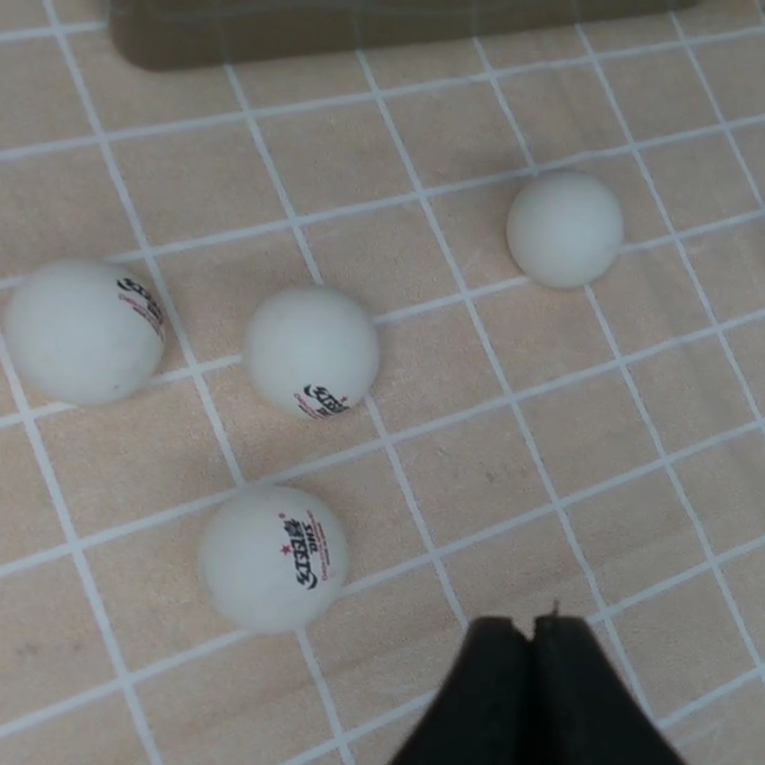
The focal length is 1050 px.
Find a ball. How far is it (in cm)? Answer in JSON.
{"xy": [82, 322], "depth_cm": 27.6}
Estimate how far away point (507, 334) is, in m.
0.37
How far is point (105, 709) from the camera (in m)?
0.29
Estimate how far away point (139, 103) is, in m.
0.34
